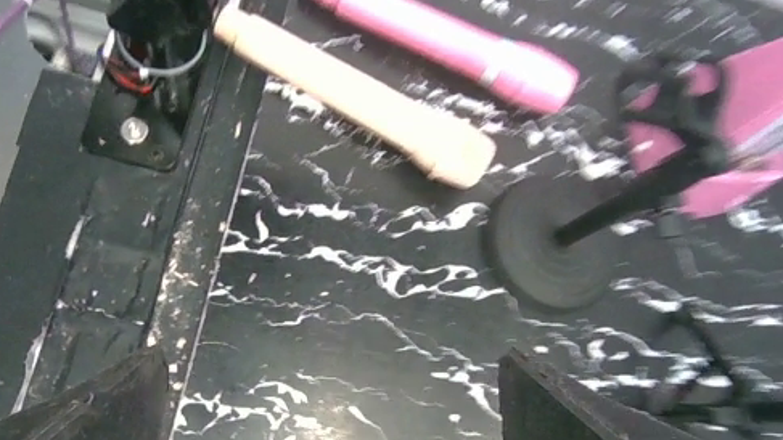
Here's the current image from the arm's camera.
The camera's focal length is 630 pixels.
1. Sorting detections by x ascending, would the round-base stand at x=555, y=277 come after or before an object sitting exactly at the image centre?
after
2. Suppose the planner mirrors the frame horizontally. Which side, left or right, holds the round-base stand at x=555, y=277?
left
